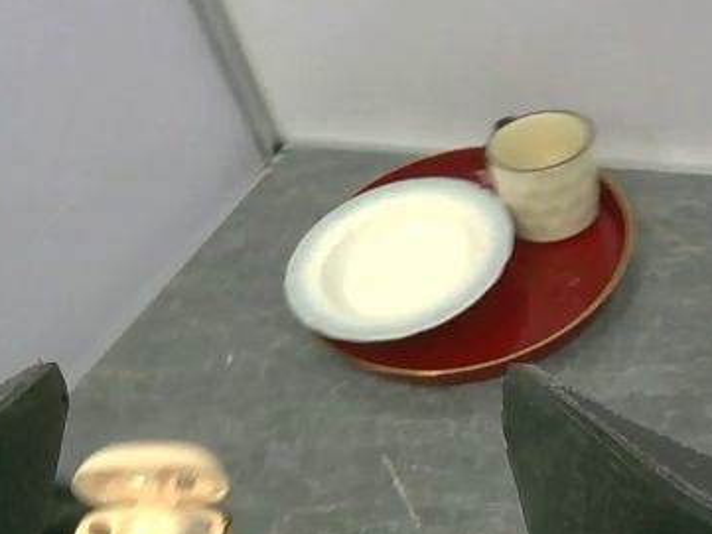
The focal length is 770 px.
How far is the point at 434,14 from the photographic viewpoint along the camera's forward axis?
2.588 feet

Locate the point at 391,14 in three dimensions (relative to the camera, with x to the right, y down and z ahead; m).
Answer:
(0.036, -0.264, 0.814)

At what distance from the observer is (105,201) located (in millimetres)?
847

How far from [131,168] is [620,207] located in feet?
1.72

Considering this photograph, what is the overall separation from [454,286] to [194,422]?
0.26 metres

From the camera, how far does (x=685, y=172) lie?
73.5 cm

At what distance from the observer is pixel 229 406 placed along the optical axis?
2.220 feet

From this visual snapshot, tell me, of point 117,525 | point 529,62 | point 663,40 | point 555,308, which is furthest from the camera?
point 529,62

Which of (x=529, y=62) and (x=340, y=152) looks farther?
(x=340, y=152)

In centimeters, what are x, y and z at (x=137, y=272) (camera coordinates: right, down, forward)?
(-26.1, 0.7, 90.0)

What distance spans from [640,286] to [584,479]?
0.57 metres

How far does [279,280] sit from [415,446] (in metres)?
0.26

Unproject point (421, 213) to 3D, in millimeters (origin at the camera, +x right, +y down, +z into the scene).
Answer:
(60, -51, 746)

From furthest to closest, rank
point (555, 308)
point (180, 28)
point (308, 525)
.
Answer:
point (180, 28) → point (555, 308) → point (308, 525)

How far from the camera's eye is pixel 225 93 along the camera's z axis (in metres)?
0.98

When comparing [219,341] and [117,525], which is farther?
[219,341]

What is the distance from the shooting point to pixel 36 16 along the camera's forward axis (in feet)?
2.44

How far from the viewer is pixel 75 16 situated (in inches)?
30.77

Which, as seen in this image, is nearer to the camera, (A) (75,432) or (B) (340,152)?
(A) (75,432)

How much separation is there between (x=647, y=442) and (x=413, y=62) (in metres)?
0.78

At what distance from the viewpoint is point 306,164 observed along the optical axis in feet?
3.09

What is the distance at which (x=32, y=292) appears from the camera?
0.79 metres

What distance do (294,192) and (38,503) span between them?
786 millimetres
